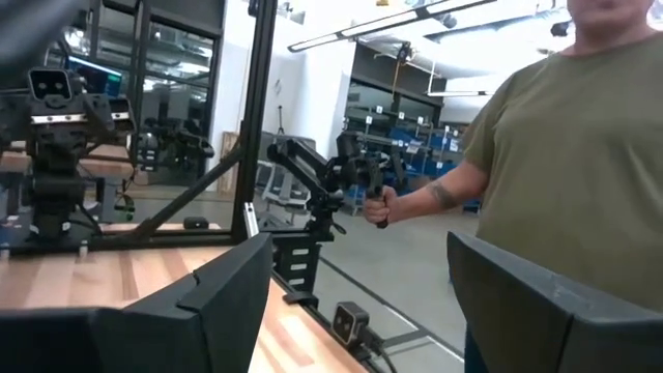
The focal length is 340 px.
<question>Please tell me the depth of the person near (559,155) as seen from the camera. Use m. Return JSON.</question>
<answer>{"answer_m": 0.538}</answer>
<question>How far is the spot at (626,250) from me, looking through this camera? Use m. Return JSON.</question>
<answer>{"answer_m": 0.463}</answer>
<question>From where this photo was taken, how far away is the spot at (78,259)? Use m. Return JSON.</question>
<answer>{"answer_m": 0.602}</answer>
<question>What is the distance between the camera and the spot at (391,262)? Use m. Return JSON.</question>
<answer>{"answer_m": 3.343}</answer>
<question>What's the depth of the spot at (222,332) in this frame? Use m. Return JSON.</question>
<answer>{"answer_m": 0.068}</answer>
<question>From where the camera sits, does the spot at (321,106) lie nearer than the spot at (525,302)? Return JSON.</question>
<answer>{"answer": false}</answer>
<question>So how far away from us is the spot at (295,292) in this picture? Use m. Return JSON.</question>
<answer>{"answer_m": 0.606}</answer>
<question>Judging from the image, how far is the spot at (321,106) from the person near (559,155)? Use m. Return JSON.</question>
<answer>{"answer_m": 4.195}</answer>
